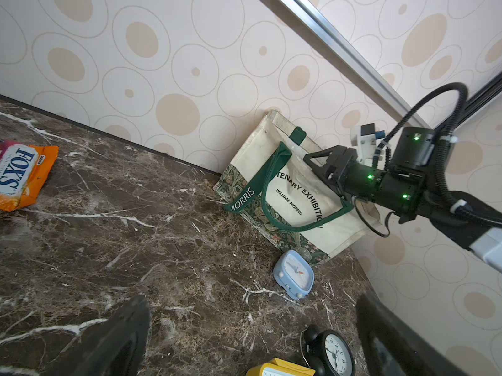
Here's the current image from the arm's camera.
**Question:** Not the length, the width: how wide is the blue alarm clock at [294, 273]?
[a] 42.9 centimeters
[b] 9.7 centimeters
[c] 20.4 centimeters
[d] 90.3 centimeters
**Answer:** b

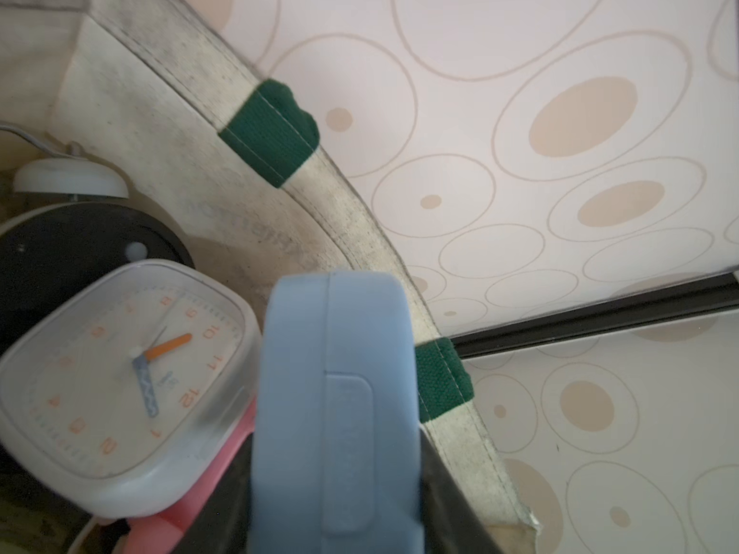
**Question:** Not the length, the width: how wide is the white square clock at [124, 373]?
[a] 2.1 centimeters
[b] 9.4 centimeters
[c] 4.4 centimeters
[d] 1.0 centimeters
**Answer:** b

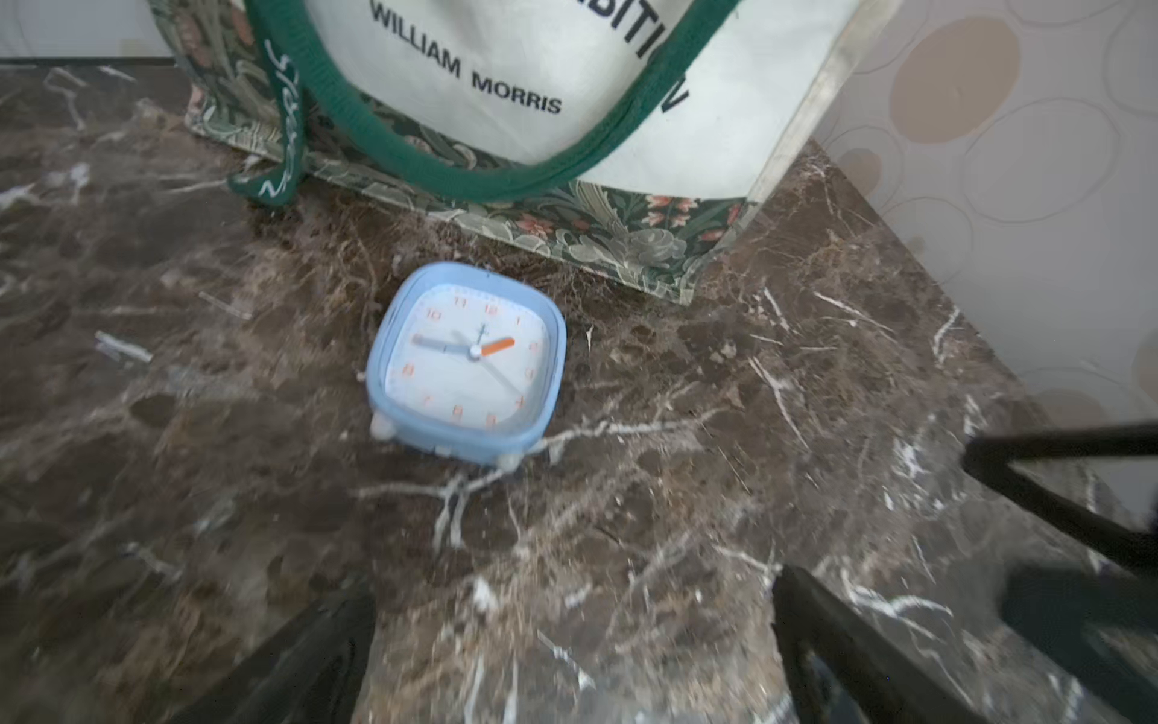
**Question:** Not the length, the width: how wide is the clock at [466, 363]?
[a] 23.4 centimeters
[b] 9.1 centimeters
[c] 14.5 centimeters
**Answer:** b

